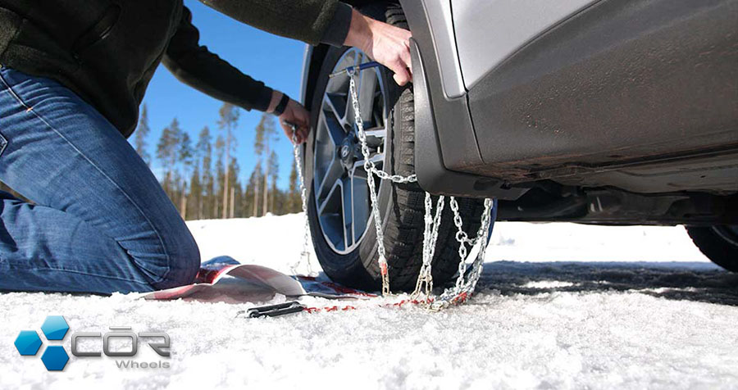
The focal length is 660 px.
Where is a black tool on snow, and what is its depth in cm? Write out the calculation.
Pixel: (274, 310)
Edge pixels: (236, 315), (304, 306)
Size in the image = √((304 - 236)² + (315 - 306)²) = 69 px
Real size ≈ 13.7 cm
Depth = focal length · real size / size in the image = 660 · 13.7 / 69 = 131.0 cm
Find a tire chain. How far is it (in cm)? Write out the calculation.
Pixel: (429, 223)
Edge pixels: (294, 136), (471, 292)
Size in the image = √((471 - 294)² + (292 - 136)²) = 236 px
Real size ≈ 54.2 cm
Depth = focal length · real size / size in the image = 660 · 54.2 / 236 = 151.6 cm
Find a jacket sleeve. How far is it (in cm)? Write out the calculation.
Pixel: (211, 70)
Edge pixels: (170, 40), (266, 110)
Size in the image = √((266 - 170)² + (110 - 40)²) = 119 px
Real size ≈ 36.9 cm
Depth = focal length · real size / size in the image = 660 · 36.9 / 119 = 204.7 cm
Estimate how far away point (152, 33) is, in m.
1.649
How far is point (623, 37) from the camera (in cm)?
103.7
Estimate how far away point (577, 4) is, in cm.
107.2
